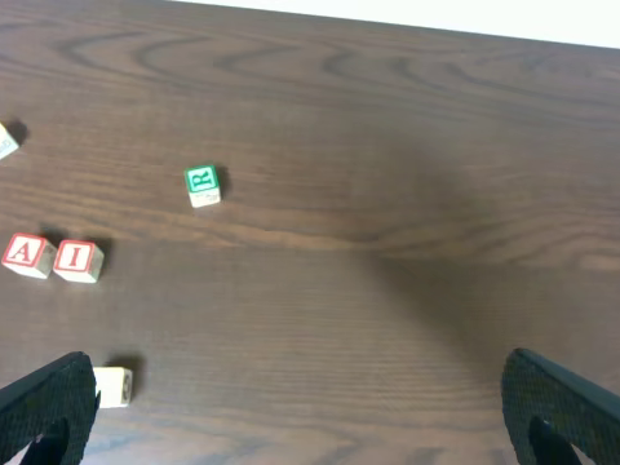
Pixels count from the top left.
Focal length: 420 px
TCP to the green block located at (199, 176) along tool axis (centimeters) = 33.7
sideways alignment to the green block located at (199, 176) (centimeters) = left 9.6
